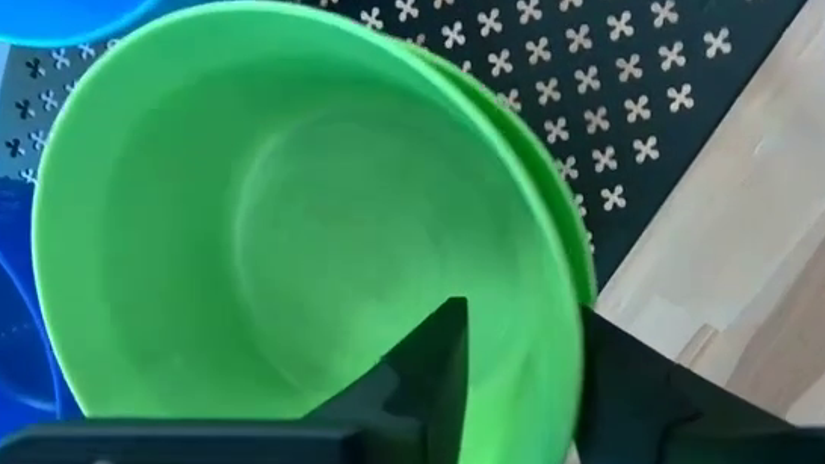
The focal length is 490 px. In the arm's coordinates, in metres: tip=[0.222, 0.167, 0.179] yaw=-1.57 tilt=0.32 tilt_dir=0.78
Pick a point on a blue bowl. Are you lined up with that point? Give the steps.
Blue bowl: pixel (61, 3)
Going straight down, the gripper lands at: (567, 233)
Offset right in the picture: about -0.134 m
Offset up in the picture: about 0.083 m
Picture right, in the arm's axes = (cos(yaw), sin(yaw)) = (cos(-1.57), sin(-1.57)) = (0.001, -1.000)
Picture up, in the arm's axes = (-sin(yaw), cos(yaw)) = (1.000, 0.001)
Move = offset right * picture right + offset up * picture up = -0.134 * (0.001, -1.000) + 0.083 * (1.000, 0.001) = (0.083, 0.134) m
Target = tip + move = (0.222, 0.167) + (0.083, 0.134) = (0.305, 0.301) m
Length of the move = sqrt(0.083^2 + 0.134^2) = 0.158 m
Lined up (within 0.02 m)? 0.158 >= 0.02, so no
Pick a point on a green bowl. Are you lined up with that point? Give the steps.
Green bowl: pixel (286, 192)
Going straight down, the gripper lands at: (567, 233)
Offset right in the picture: about -0.071 m
Offset up in the picture: about 0.029 m
Picture right, in the arm's axes = (cos(yaw), sin(yaw)) = (cos(-1.57), sin(-1.57)) = (0.001, -1.000)
Picture up, in the arm's axes = (-sin(yaw), cos(yaw)) = (1.000, 0.001)
Move = offset right * picture right + offset up * picture up = -0.071 * (0.001, -1.000) + 0.029 * (1.000, 0.001) = (0.029, 0.071) m
Target = tip + move = (0.222, 0.167) + (0.029, 0.071) = (0.251, 0.238) m
Length of the move = sqrt(0.029^2 + 0.071^2) = 0.077 m
Lined up (within 0.02 m)? 0.077 >= 0.02, so no
